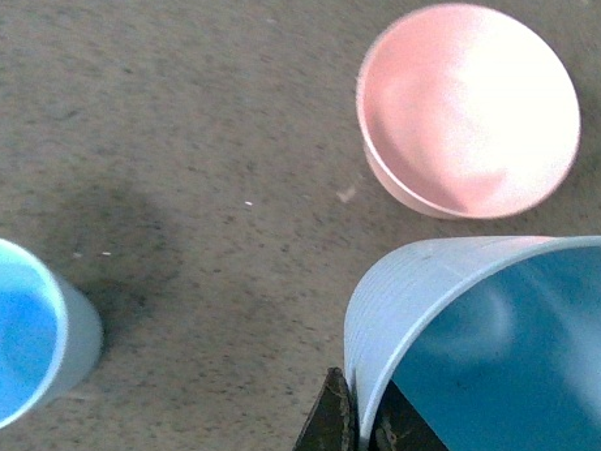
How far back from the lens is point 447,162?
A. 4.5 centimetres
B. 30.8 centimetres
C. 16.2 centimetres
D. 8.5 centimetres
B
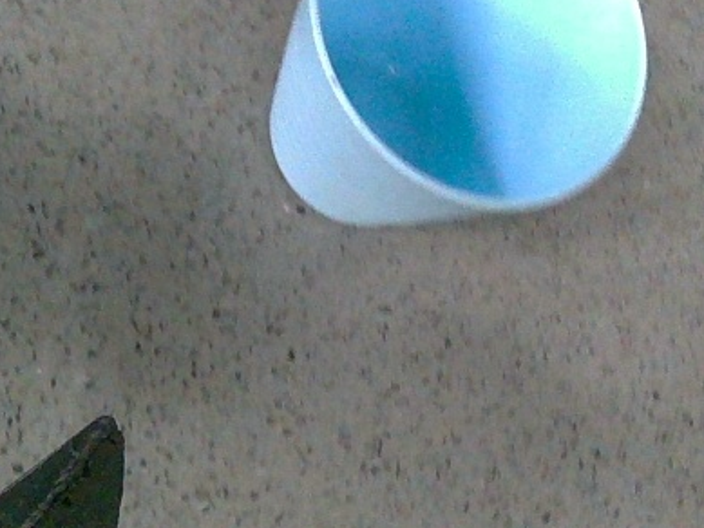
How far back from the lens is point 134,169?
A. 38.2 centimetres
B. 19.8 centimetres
B
